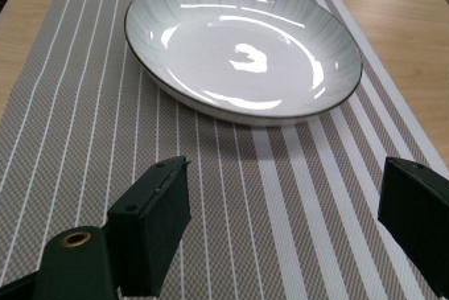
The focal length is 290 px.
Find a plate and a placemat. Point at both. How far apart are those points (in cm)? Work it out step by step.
Plate: pixel (255, 60), depth ≈ 24.7 cm
Placemat: pixel (289, 251), depth ≈ 15.8 cm
Gap across the image ≈ 13.8 cm
Depth gap = 24.7 - 15.8 = 8.9 cm
Straight-line distance = √(gap across the image² + depth gap²) = √(13.8² + 8.9²) = 16.4 cm
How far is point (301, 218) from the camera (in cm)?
17.1
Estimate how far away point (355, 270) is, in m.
0.159
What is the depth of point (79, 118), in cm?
17.9
